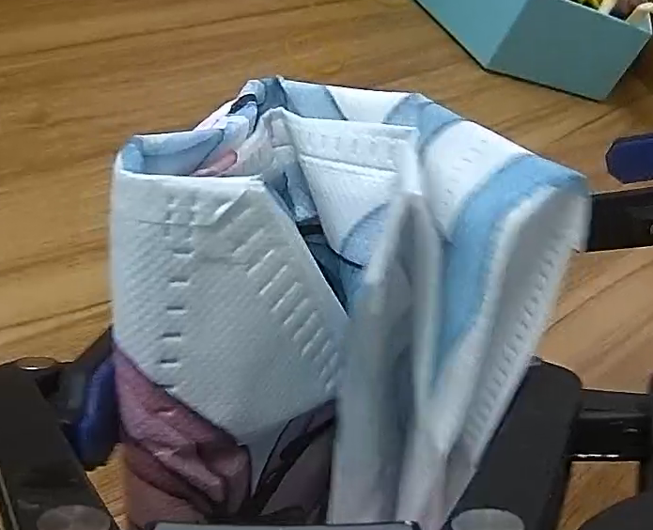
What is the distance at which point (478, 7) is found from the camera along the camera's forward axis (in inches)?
21.30

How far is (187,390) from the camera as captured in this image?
0.10 m

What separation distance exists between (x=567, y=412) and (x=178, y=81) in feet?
1.24

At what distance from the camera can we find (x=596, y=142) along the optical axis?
1.877 ft

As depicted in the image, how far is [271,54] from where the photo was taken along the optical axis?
1.544 feet

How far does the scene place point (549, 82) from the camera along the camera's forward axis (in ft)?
1.94

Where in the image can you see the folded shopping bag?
(321, 286)

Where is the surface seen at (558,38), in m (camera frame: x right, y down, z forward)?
(0.198, -0.184, 0.548)

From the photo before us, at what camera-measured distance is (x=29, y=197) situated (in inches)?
12.93

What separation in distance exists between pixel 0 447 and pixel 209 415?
31 mm

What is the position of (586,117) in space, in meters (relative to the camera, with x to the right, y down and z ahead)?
(0.235, -0.125, 0.592)

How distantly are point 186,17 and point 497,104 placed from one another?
0.25m

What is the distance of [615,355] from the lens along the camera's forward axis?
1.407 feet

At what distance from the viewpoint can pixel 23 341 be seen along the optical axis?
0.939ft
